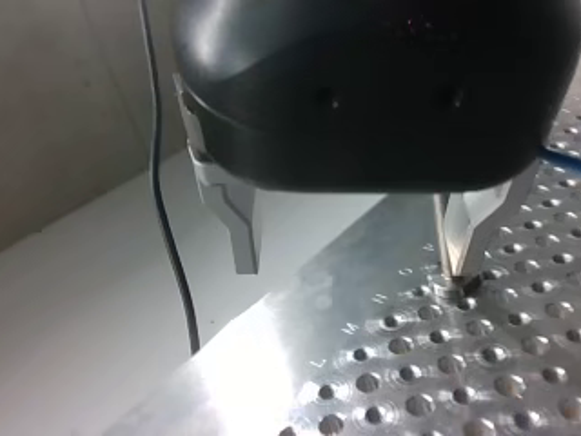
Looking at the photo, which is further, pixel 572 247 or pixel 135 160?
pixel 135 160

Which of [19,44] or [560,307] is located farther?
[19,44]

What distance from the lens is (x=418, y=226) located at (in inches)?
10.34

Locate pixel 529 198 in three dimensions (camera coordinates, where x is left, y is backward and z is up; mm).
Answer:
(-113, -258, 9)

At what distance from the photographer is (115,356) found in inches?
54.71

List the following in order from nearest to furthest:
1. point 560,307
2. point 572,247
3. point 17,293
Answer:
point 560,307, point 572,247, point 17,293

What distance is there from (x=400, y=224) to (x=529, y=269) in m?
0.07

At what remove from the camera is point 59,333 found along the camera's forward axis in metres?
1.56

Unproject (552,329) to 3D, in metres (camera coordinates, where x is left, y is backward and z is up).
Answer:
(-0.089, -0.184, -0.038)

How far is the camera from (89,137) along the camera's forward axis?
2.36 m

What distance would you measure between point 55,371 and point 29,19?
1369mm

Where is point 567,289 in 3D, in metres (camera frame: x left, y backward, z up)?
(-0.102, -0.198, -0.026)

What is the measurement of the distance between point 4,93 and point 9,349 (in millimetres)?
1018

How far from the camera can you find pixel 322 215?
69.42 inches

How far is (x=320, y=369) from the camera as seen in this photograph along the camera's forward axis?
19.6 centimetres

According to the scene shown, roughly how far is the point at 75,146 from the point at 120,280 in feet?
2.78

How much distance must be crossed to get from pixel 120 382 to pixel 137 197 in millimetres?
1156

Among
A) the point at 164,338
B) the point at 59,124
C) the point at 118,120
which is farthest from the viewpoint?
the point at 118,120

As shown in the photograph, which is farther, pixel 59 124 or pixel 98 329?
pixel 59 124

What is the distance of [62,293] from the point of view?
176.4cm

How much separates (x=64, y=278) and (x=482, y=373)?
1.86 metres

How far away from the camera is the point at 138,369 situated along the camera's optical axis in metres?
1.32

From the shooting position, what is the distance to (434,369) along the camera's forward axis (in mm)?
182
